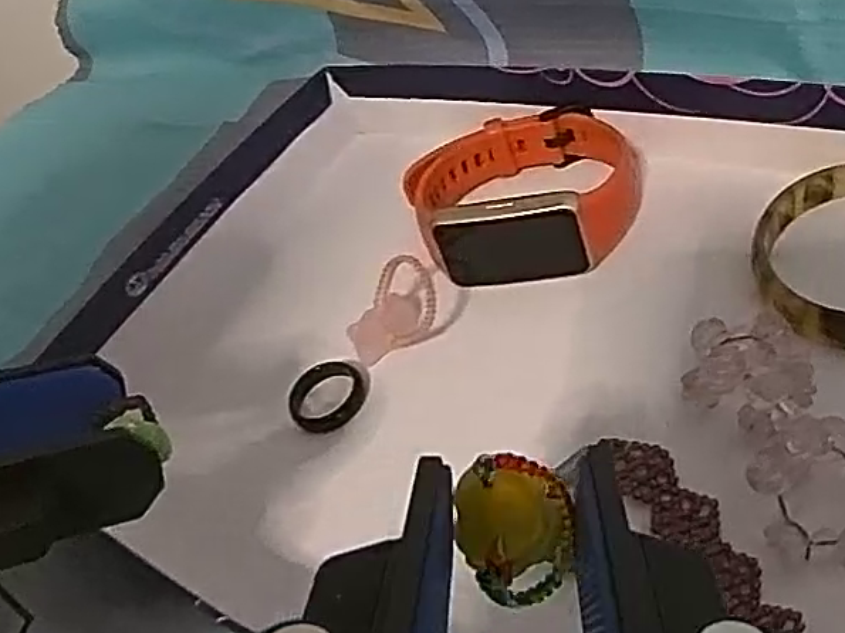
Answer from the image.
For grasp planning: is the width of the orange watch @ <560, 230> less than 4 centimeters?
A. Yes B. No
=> B
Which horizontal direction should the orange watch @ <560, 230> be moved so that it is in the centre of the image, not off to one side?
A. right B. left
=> B
